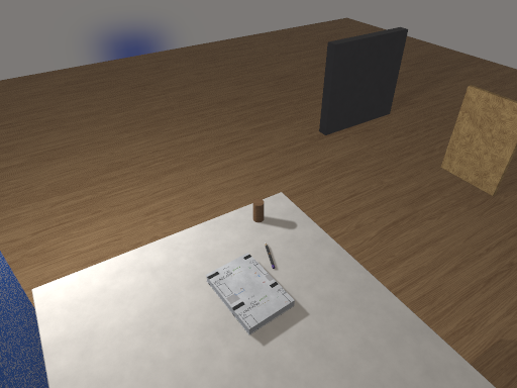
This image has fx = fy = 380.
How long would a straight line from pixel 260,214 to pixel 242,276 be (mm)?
approx. 248 mm
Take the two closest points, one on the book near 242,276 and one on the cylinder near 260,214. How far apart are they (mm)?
approx. 157 mm
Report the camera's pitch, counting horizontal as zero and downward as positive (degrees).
approx. 38°
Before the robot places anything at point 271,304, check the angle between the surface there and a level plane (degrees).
approx. 0°
